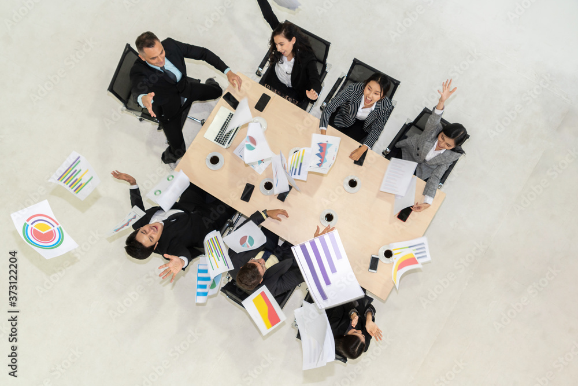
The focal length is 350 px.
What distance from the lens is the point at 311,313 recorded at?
8.13 feet

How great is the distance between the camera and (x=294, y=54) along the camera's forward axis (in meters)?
2.61

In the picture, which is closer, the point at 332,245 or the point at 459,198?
the point at 332,245

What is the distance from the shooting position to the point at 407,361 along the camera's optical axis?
3.14 meters

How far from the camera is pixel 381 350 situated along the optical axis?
3.15m

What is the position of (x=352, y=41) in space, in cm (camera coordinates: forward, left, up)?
(334, -61, 145)

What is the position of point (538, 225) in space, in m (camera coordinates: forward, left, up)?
(3.22, -2.30, -0.30)

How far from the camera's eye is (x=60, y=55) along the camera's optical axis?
328 cm

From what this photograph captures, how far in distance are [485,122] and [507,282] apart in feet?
4.89

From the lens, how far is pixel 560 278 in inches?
126

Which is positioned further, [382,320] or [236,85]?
[382,320]

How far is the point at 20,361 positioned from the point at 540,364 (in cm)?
465

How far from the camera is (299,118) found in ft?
8.30

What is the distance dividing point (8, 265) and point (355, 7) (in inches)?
157

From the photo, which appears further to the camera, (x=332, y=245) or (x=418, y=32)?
(x=418, y=32)

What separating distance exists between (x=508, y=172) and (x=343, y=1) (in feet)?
7.41

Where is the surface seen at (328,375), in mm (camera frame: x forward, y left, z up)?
(3133, -356, -1642)

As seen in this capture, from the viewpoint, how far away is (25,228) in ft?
7.61

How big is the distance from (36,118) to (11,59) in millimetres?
619

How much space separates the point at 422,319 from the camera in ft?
10.4

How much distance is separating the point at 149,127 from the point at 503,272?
3.54 m
